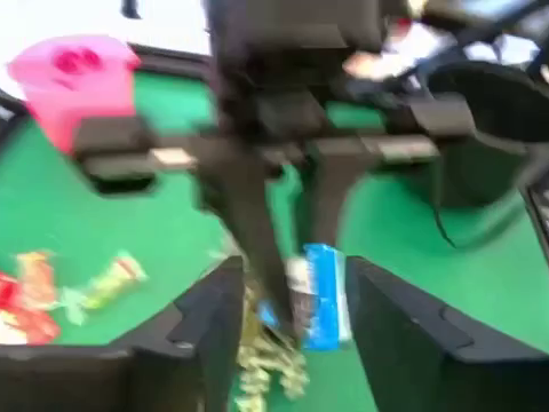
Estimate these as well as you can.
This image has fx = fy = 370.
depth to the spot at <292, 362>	28.8 centimetres
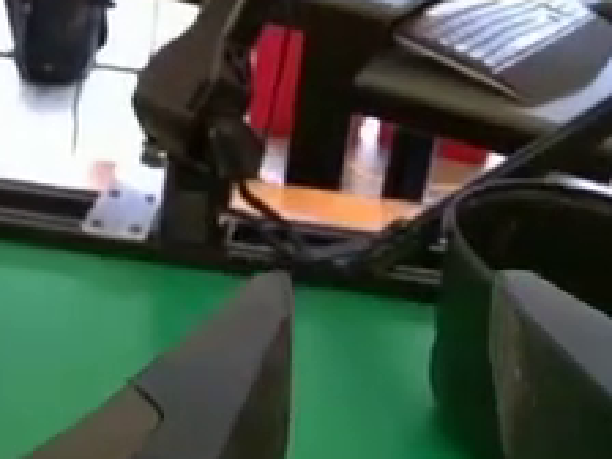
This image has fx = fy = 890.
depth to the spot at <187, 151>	63.8 centimetres
